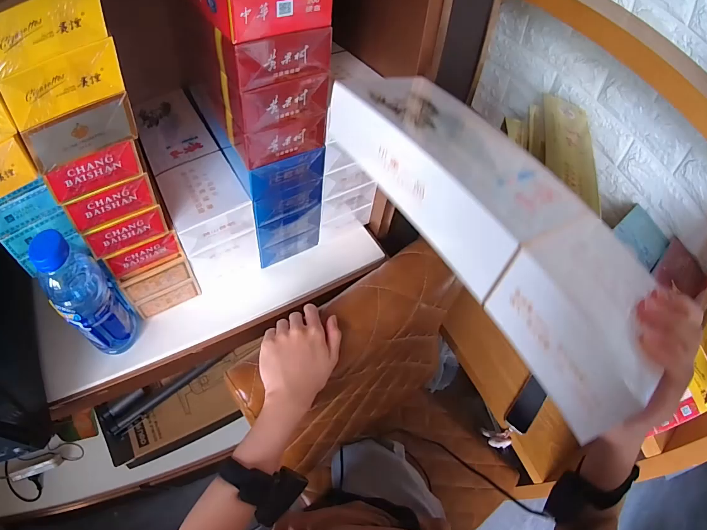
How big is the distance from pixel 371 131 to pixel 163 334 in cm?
37.6

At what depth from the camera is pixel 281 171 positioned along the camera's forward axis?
39.6 centimetres

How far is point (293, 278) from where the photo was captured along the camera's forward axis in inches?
22.21

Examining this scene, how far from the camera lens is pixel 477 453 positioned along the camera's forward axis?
0.87 m

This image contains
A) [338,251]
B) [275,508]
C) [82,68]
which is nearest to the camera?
[82,68]

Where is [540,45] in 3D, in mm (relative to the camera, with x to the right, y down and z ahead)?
(382, -406, 598)

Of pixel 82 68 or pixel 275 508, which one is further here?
pixel 275 508

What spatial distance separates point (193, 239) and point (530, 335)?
0.35m

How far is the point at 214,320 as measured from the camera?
1.616 feet

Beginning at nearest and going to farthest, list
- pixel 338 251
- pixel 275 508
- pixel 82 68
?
pixel 82 68 → pixel 275 508 → pixel 338 251

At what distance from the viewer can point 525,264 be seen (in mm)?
177

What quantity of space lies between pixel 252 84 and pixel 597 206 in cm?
43.9

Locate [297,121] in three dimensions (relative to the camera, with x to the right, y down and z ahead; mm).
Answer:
(-51, -138, 354)

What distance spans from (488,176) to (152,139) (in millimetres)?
430

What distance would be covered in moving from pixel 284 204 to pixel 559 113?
0.48 metres

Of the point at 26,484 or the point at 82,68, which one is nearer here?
the point at 82,68

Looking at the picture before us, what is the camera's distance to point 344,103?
0.866 feet

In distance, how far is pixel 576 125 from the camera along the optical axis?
525mm

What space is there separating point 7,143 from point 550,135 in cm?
65.3

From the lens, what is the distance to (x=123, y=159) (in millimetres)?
275

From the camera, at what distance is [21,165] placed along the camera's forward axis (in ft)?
0.68

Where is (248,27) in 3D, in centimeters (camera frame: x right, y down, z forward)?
(-7.3, -18.1, 24.6)
